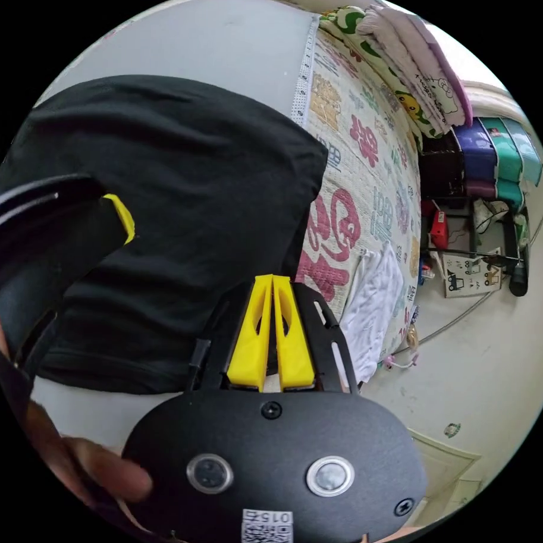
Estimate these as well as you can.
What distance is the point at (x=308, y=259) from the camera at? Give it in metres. 0.349 m
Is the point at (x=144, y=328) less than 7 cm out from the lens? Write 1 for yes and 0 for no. 0
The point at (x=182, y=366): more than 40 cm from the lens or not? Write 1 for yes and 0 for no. 0
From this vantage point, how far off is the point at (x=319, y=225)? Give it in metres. 0.352 m
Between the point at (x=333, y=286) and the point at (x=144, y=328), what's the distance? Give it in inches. 15.4 in
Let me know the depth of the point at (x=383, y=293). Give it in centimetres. 45.4 cm
